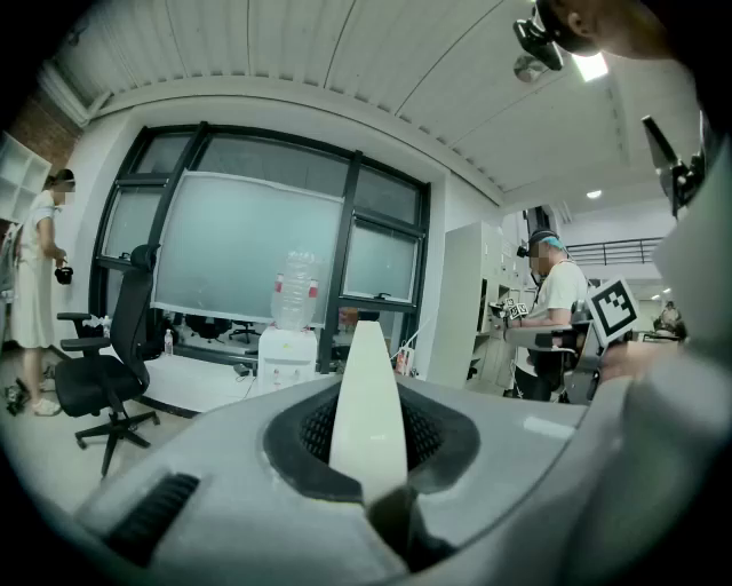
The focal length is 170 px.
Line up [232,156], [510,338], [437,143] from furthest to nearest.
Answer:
[437,143]
[232,156]
[510,338]

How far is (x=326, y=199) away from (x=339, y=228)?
0.325 m

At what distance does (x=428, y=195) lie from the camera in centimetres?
187.1

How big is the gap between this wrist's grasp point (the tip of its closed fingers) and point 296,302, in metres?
0.846

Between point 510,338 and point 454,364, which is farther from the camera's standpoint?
point 454,364

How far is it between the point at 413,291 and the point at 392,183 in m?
1.270

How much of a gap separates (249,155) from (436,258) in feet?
6.975

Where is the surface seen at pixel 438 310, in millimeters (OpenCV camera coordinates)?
(681, 194, 1565)

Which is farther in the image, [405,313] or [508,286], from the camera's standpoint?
[405,313]

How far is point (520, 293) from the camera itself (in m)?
1.330

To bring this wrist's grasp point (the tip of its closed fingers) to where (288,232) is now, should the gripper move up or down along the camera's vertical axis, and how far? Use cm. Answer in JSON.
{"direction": "up", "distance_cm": 55.0}

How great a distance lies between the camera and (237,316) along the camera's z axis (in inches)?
48.12

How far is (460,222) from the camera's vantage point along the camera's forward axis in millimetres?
1707

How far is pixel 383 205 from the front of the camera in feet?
5.796

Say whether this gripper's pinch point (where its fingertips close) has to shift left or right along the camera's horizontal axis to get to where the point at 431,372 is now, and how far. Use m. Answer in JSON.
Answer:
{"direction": "right", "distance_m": 0.610}

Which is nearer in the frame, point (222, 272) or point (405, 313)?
point (222, 272)

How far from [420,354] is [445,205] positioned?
157.1 cm

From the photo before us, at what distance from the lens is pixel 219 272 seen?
116.3 centimetres

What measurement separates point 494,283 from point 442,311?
53.1 centimetres

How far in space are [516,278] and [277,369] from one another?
85.17 inches

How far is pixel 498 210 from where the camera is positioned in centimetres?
211.9

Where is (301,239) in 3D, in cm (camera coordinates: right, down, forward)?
(-57.1, -44.2, 141.9)

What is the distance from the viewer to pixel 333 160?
1527 mm

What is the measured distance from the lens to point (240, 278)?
1.235 m

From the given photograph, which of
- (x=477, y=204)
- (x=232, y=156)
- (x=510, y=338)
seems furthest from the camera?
(x=477, y=204)

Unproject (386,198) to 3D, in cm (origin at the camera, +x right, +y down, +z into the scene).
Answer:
(21.1, -101.9, 177.6)

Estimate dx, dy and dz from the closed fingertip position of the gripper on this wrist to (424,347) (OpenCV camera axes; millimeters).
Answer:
(564, 511, 1503)
